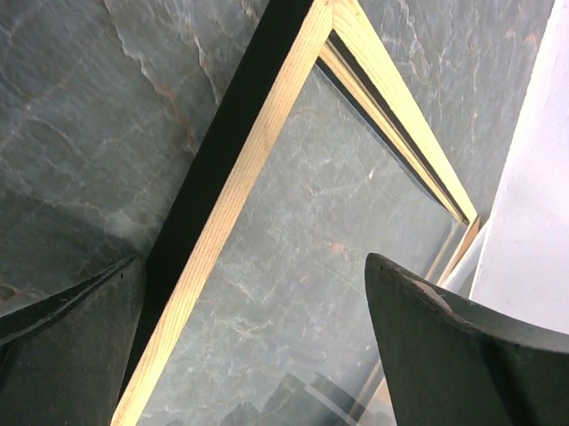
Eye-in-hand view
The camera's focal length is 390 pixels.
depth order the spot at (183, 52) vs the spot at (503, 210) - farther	the spot at (503, 210)
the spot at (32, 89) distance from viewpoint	97 mm
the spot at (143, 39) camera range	113 mm
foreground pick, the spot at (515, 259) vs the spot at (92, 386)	the spot at (92, 386)
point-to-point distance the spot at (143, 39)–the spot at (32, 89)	35 mm
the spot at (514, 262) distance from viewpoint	769 mm
